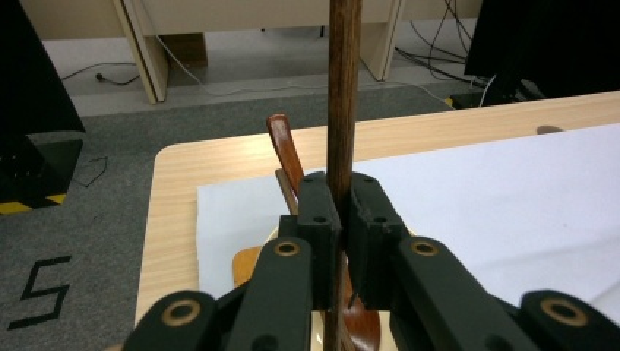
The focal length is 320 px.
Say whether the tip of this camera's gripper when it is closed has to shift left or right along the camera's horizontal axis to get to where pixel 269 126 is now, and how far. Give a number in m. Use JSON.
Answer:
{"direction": "left", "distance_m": 0.039}

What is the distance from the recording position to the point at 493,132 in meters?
0.454

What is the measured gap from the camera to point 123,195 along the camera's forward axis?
1154mm

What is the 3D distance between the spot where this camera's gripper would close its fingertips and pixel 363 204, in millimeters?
26

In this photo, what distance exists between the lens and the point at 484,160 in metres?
0.383

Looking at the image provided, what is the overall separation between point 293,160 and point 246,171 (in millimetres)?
163

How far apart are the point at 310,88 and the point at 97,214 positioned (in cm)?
115.9

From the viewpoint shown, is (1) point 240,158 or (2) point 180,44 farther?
(2) point 180,44

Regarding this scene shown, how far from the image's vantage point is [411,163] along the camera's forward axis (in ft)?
1.231

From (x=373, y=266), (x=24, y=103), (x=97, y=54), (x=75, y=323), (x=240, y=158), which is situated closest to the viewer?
(x=373, y=266)

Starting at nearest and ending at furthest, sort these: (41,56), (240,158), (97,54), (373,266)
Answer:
1. (373,266)
2. (240,158)
3. (41,56)
4. (97,54)

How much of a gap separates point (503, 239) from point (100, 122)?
1652mm

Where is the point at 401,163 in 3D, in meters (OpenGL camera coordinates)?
(0.109, 0.016, -0.375)

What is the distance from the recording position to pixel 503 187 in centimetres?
35.3

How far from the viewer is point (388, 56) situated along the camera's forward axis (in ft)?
5.607

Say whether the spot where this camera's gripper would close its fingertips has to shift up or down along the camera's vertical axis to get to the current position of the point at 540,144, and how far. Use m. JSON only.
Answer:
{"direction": "up", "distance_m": 0.050}

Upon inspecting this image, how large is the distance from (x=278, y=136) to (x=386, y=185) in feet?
0.538

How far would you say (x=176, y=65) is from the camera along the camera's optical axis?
1808mm

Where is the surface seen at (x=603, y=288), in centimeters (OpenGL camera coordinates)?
(25.6, -9.8, -27.4)

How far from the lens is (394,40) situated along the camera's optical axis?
1.645 m

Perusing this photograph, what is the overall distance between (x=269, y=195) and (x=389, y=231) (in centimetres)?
26.5

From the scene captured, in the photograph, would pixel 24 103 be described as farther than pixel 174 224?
Yes

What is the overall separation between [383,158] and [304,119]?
1.187 metres

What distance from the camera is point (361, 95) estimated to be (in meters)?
1.699

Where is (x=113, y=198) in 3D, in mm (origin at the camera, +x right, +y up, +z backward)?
(-712, -79, -1145)

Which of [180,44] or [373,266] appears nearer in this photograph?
[373,266]

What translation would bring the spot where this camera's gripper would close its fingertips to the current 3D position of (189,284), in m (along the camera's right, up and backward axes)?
(-0.117, -0.090, -0.170)
